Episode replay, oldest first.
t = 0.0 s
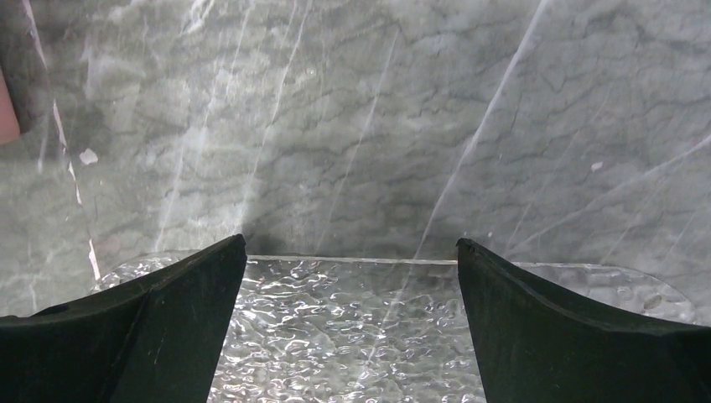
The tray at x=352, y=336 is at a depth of 16.7 centimetres.
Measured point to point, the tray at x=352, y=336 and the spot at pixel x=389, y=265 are 4.0 centimetres apart.
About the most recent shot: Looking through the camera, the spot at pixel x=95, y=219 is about 15.4 centimetres away.
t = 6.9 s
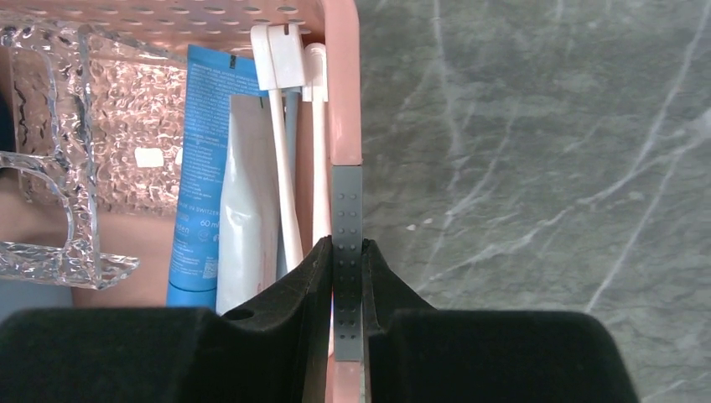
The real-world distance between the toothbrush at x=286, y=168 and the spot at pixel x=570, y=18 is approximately 16.8 centimetres.
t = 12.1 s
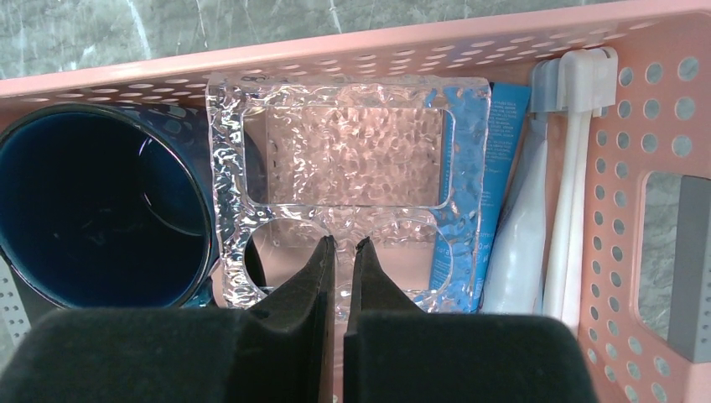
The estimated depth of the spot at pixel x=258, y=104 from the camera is 13.3 centimetres.
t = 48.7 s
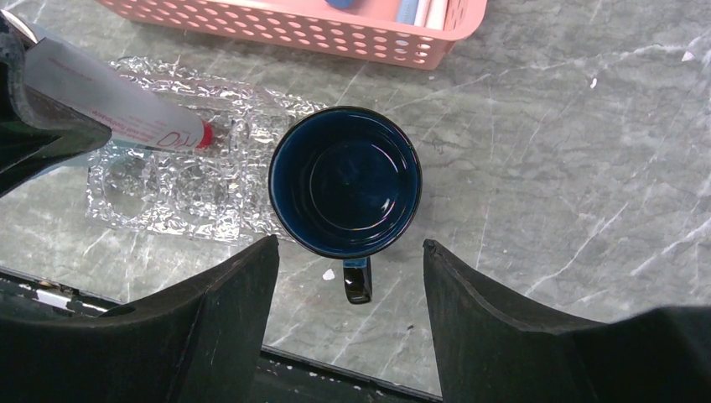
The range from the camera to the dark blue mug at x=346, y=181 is 28.8 centimetres.
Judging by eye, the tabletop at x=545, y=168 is 29.2 centimetres from the camera.
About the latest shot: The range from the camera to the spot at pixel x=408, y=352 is 29.9 centimetres.
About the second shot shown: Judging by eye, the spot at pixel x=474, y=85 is 19.9 centimetres from the camera.
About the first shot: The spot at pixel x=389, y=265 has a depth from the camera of 15.6 centimetres.
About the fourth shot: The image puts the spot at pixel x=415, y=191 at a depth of 21.0 centimetres.
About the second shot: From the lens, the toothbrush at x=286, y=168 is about 17.5 centimetres away.
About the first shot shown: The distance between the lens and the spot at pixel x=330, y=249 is 15.4 centimetres.
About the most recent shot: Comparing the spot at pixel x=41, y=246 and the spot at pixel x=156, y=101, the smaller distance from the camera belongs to the spot at pixel x=156, y=101.
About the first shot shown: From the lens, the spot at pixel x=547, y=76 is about 13.1 centimetres away.
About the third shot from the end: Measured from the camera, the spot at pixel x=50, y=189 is 21.3 centimetres away.
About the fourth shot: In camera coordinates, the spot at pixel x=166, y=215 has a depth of 30.8 centimetres.
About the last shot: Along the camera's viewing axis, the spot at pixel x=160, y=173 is 30.7 centimetres out.
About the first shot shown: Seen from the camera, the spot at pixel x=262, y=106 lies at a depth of 13.7 centimetres.
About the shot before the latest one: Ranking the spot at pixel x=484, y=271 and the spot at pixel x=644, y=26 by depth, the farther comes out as the spot at pixel x=484, y=271.
